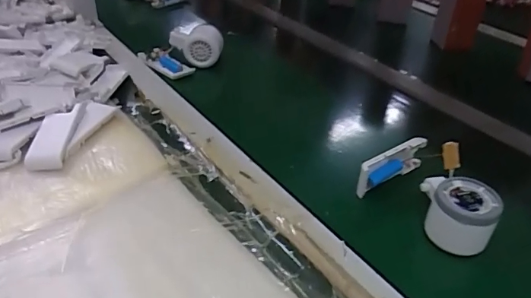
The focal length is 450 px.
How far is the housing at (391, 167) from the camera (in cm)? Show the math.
Edges: (357, 182), (426, 144)
Real span ≈ 8.9 cm
Span in pixels = sqrt((426 - 357)^2 + (182 - 144)^2) = 79 px
Distance from the camera = focal length * real span / span in pixels = 450 * 8.9 / 79 = 50.7 cm
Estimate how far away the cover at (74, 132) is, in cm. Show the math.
Edges: (94, 101), (27, 169)
Real span ≈ 11.0 cm
Span in pixels = sqrt((94 - 27)^2 + (169 - 101)^2) = 95 px
Distance from the camera = focal length * real span / span in pixels = 450 * 11.0 / 95 = 52.1 cm
